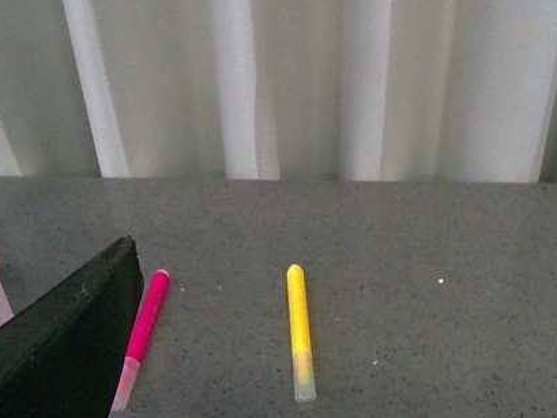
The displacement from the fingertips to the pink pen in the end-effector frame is 0.144 meters left, 0.289 meters down and 0.221 meters forward.
